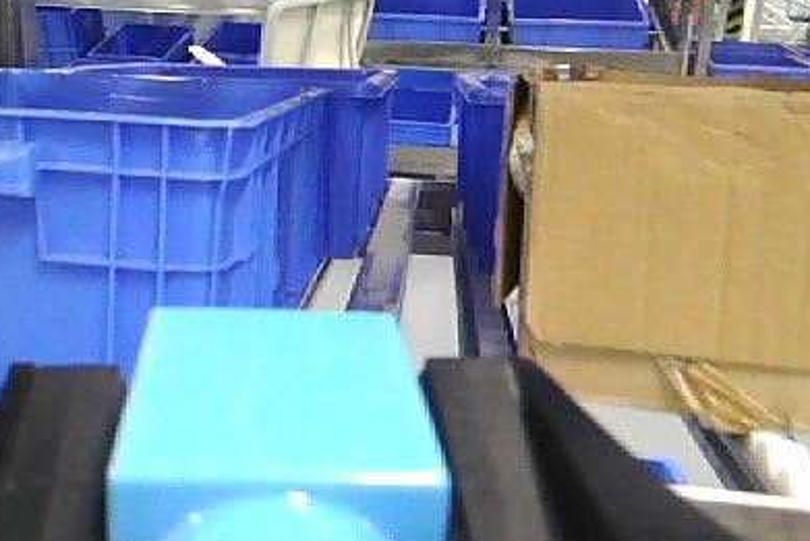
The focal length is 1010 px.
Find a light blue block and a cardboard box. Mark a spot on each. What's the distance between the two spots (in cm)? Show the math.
Light blue block: at (278, 490), depth ≈ 9.0 cm
Cardboard box: at (730, 222), depth ≈ 55.6 cm
Difference in the image plane ≈ 25.4 cm
Depth difference = 55.6 - 9.0 = 46.6 cm
Total distance = √(difference in the image plane² + depth difference²) = √(25.4² + 46.6²) = 53.1 cm
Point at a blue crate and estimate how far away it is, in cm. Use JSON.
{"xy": [98, 200], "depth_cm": 51.2}
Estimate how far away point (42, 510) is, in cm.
8.7
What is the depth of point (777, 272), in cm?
55.3
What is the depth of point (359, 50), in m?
2.687
